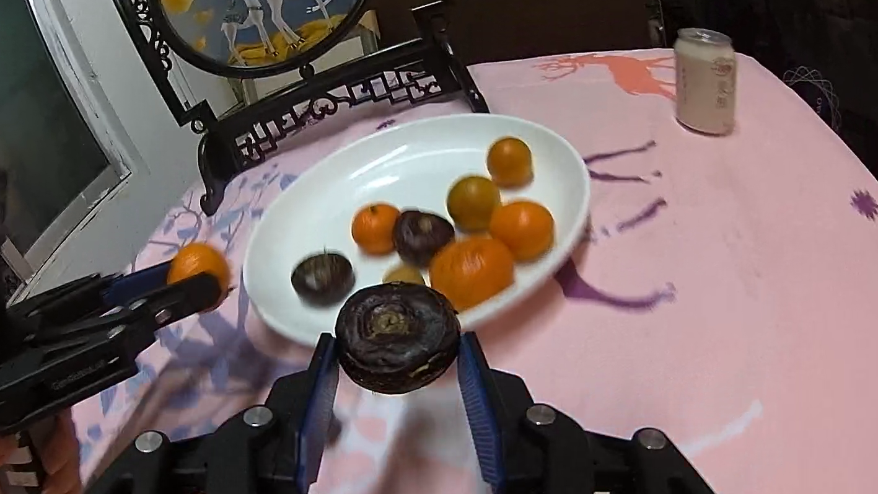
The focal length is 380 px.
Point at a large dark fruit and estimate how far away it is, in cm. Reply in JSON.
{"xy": [398, 333], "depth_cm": 11.8}
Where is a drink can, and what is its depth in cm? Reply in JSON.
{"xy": [714, 101], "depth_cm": 23.1}
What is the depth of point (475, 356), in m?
0.106
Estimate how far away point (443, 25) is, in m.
0.414
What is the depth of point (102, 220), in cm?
101.6
